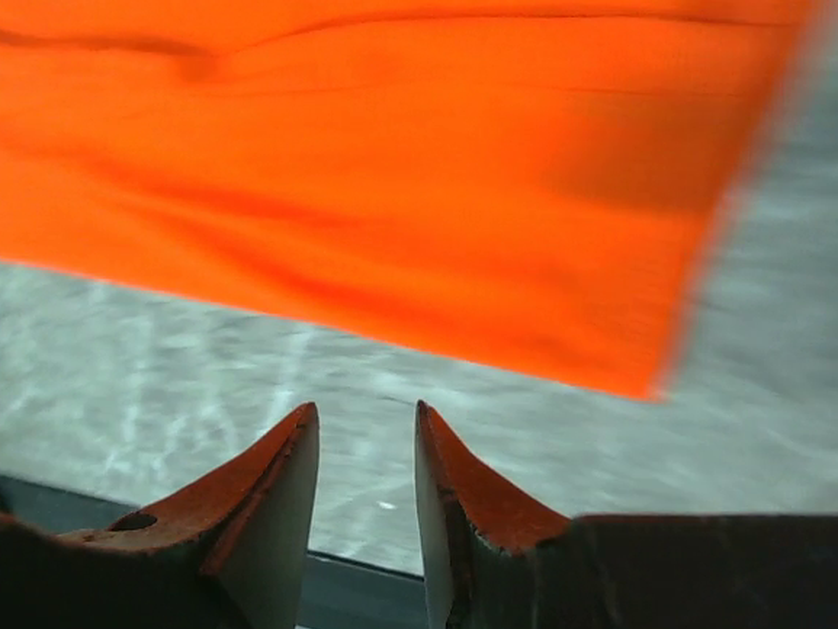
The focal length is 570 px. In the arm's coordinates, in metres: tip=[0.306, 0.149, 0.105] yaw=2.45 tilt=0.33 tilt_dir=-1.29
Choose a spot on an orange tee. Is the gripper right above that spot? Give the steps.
Orange tee: pixel (478, 180)
Spot straight below the gripper: (438, 247)
Gap right in the image ≈ 0.013 m
Gap up in the image ≈ 0.027 m
Image right, in the arm's axes = (cos(yaw), sin(yaw)) = (cos(2.45), sin(2.45)) = (-0.770, 0.638)
Image up, in the arm's axes = (-sin(yaw), cos(yaw)) = (-0.638, -0.770)
Move = gap right * image right + gap up * image up = 0.013 * (-0.770, 0.638) + 0.027 * (-0.638, -0.770) = (-0.027, -0.012) m
New position = tip + move = (0.306, 0.149) + (-0.027, -0.012) = (0.279, 0.137) m
Distance to move = sqrt((-0.027)^2 + (-0.012)^2) = 0.030 m
Lined up (within 0.02 m)? 0.030 >= 0.02, so no
